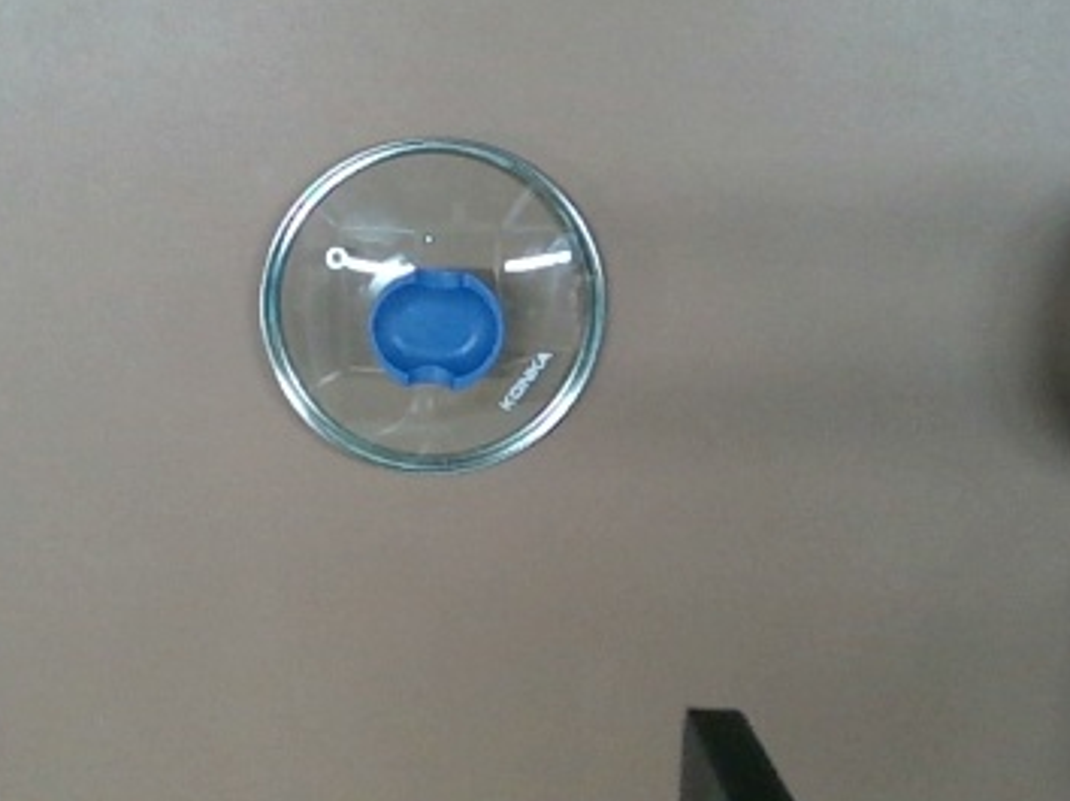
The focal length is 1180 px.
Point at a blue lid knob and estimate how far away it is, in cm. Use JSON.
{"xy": [439, 318], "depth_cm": 52.6}
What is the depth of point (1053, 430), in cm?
61.0
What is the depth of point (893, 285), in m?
0.59
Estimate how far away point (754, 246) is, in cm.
59.0
